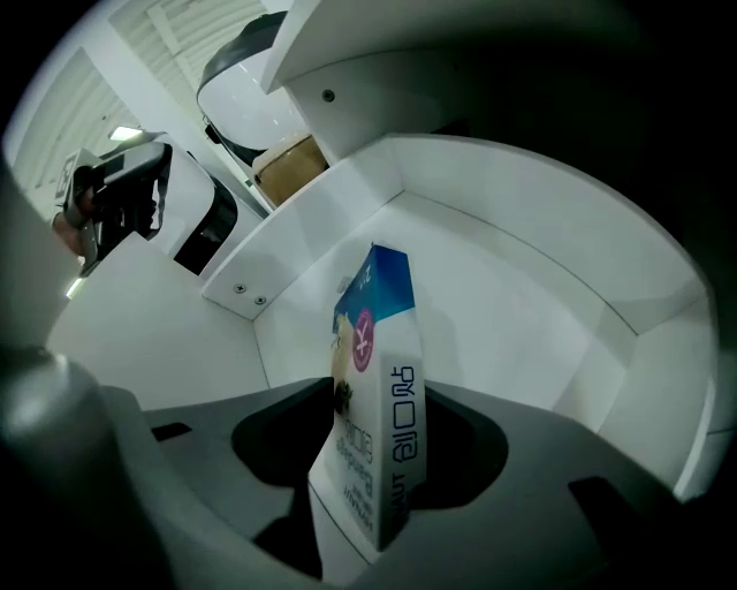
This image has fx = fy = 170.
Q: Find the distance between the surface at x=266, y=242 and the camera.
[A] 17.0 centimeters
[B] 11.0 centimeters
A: A
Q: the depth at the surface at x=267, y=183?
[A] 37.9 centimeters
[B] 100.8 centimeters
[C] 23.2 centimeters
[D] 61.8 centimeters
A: C
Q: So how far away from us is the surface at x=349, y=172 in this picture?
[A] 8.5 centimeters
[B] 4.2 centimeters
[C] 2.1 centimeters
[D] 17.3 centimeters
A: D
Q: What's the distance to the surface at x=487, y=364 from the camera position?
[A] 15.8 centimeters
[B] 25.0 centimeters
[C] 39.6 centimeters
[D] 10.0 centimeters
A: D
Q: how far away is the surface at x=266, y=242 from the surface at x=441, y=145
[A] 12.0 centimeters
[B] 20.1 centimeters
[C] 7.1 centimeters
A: B
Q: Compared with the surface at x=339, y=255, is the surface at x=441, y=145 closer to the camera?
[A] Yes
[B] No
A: A
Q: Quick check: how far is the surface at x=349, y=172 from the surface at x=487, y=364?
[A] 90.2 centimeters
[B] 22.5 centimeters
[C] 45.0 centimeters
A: B
